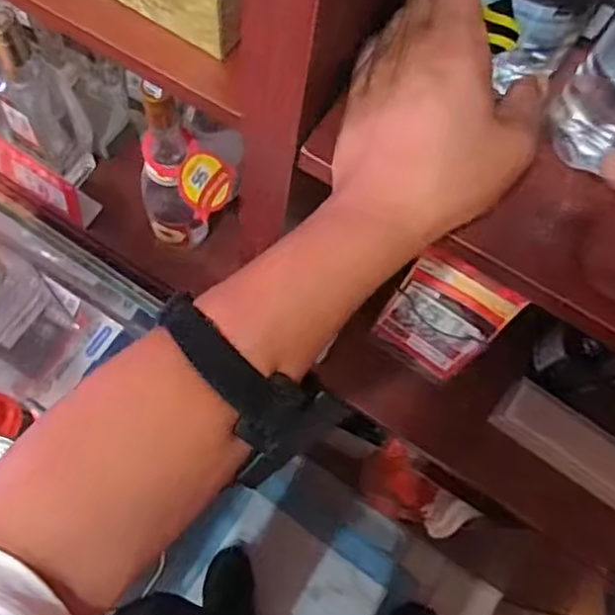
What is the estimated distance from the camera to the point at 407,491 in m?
1.086

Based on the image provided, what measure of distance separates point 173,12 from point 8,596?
30.9cm

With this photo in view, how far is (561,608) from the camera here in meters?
1.096

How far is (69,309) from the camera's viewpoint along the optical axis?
63.5cm

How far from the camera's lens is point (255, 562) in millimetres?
1307

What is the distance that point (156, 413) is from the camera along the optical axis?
0.910 feet

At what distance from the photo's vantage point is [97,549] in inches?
10.15

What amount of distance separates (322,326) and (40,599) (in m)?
0.169

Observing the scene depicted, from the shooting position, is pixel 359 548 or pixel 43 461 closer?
pixel 43 461

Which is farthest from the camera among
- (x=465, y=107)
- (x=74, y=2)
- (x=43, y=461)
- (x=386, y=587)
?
(x=386, y=587)

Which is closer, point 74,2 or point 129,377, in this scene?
point 129,377

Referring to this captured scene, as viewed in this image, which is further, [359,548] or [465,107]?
[359,548]

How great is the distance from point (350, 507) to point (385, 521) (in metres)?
0.072

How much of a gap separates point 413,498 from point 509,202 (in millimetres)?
795

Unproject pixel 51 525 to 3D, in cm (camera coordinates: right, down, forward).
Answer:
(-10.6, 9.1, 25.2)

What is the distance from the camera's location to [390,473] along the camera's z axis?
43.43 inches

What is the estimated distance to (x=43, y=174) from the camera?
712 millimetres

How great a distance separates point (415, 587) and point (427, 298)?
2.717ft

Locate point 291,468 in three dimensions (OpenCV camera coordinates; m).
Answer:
(-0.040, 0.344, 1.376)

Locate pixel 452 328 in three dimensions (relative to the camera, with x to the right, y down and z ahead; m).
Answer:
(0.143, 0.023, 0.688)

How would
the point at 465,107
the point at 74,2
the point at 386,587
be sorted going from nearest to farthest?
1. the point at 465,107
2. the point at 74,2
3. the point at 386,587

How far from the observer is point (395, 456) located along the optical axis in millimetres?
1101
